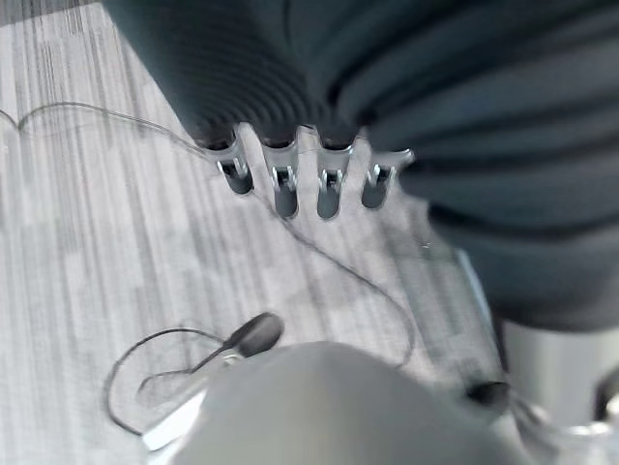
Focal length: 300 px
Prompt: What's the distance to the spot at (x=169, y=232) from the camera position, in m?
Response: That's 0.676 m.

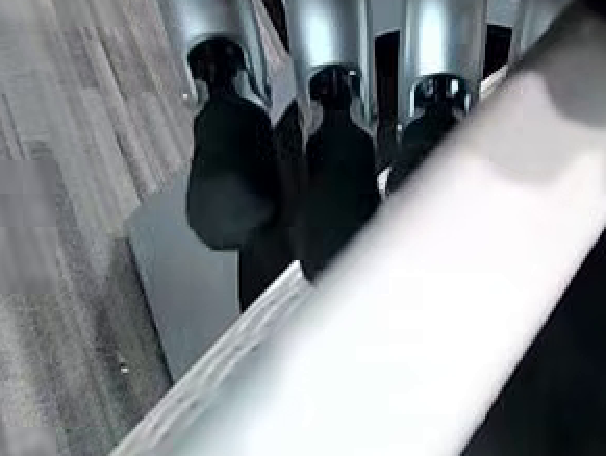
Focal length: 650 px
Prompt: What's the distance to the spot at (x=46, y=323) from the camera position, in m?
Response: That's 0.822 m.

